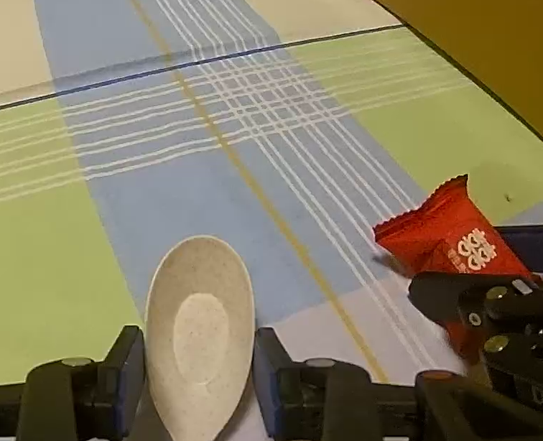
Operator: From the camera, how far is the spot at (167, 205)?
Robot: Approximately 22.8 centimeters.
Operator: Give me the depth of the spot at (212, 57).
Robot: Close to 31.0 centimeters.
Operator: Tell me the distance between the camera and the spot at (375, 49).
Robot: Roughly 34.1 centimeters from the viewpoint.
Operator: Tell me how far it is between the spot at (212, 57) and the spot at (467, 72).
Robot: Close to 17.2 centimeters.
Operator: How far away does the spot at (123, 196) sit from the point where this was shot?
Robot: The camera is 22.8 centimeters from the spot at (123, 196).
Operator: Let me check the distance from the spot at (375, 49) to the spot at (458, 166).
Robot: They're about 11.4 centimeters apart.
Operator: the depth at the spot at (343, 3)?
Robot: 37.9 centimeters or so.
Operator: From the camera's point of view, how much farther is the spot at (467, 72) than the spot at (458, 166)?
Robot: Close to 6.8 centimeters.
